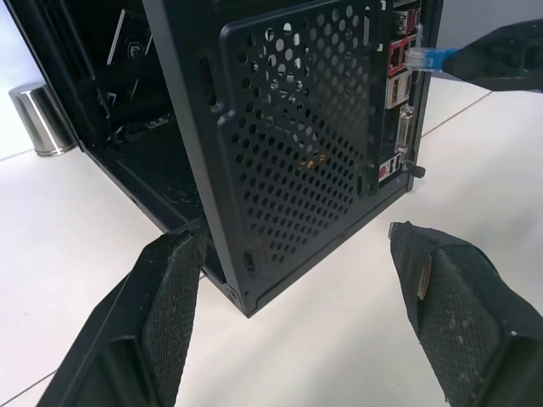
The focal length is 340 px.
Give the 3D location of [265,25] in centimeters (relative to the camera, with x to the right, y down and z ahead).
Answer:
(-0.2, -7.8, 14.3)

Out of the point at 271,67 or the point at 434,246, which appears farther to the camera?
the point at 271,67

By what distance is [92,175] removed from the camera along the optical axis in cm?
41.4

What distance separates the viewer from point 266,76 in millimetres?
155

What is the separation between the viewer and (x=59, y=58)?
404mm

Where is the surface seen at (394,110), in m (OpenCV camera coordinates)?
(0.087, -0.067, 0.236)

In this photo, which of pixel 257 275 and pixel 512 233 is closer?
pixel 257 275

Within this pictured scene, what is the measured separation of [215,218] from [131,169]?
27.4 centimetres

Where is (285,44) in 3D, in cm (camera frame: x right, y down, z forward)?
(0.6, -7.4, 15.4)

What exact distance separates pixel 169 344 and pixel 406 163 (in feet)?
0.848

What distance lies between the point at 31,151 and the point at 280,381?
52.2 centimetres

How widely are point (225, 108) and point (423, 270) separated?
0.343 ft

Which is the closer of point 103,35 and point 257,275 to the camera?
point 257,275

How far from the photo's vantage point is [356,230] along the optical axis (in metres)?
0.269

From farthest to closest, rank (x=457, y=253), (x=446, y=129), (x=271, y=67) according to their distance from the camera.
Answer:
(x=446, y=129)
(x=271, y=67)
(x=457, y=253)

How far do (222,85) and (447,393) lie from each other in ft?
0.423

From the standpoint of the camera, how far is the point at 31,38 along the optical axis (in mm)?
392

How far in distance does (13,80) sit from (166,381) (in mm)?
568

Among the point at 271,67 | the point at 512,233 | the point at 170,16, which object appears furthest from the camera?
the point at 512,233

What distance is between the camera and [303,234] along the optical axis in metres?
0.222

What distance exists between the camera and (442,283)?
7.3 centimetres

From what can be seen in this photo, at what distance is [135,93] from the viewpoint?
472 millimetres

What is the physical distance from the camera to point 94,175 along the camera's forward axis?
1.357ft
